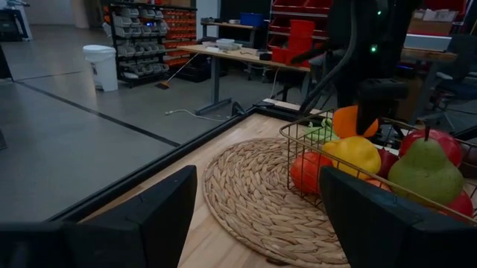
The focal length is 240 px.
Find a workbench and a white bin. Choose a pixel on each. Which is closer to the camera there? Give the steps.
Workbench: at (223, 54), depth ≈ 256.4 cm
White bin: at (100, 63), depth ≈ 343.4 cm
Compare the depths: 256.4 < 343.4
Closer: workbench
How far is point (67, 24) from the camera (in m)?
6.14
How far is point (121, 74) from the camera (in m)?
3.86
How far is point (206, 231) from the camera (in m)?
0.37
